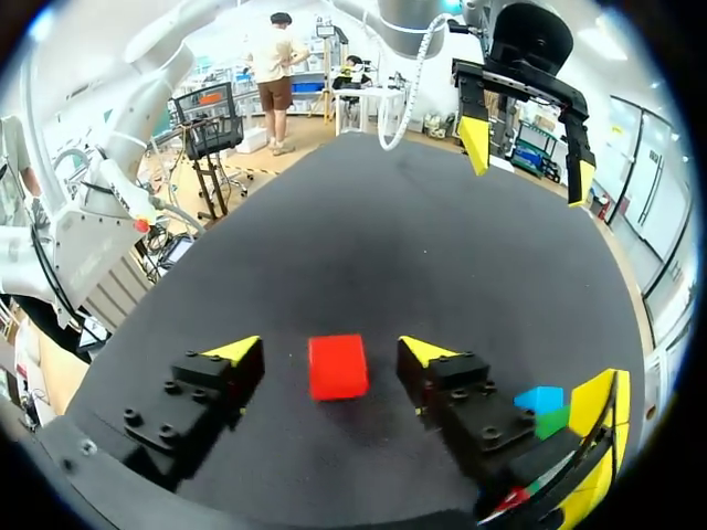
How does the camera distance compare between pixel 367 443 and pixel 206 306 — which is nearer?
pixel 367 443

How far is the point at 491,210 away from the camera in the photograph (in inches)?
10.67

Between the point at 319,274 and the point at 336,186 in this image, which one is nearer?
the point at 319,274

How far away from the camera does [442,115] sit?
292.2 cm

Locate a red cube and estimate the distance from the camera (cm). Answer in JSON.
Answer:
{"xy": [338, 366], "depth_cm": 11.2}

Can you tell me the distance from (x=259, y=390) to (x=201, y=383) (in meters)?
0.076

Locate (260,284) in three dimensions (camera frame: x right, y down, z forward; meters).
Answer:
(-0.066, 0.022, 0.187)

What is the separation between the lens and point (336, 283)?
0.188 metres

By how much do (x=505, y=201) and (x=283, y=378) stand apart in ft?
1.238

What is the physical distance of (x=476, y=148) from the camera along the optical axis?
0.121 m

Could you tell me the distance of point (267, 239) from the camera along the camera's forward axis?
8.92 inches

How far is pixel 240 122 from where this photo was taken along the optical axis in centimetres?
148.0

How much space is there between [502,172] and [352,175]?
0.334 metres

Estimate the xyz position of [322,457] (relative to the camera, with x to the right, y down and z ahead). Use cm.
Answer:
(-1.0, 11.4, 9.6)

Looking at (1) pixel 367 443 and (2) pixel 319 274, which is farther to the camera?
(2) pixel 319 274

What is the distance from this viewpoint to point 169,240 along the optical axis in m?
0.878

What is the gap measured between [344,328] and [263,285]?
76mm

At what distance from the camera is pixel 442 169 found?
353 millimetres
